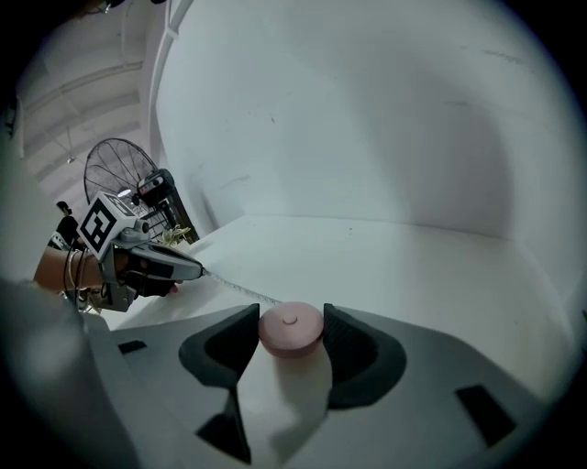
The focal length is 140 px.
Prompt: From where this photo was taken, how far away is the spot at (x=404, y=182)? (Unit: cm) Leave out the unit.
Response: 18.9

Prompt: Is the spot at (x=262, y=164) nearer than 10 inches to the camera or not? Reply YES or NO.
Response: NO.

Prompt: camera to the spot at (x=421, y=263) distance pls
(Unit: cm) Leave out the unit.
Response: 13.8

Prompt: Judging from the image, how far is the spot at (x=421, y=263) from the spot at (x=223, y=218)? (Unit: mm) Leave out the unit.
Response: 801

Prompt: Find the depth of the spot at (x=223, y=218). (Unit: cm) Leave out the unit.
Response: 70.7

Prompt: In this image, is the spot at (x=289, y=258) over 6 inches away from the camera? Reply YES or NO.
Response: YES.

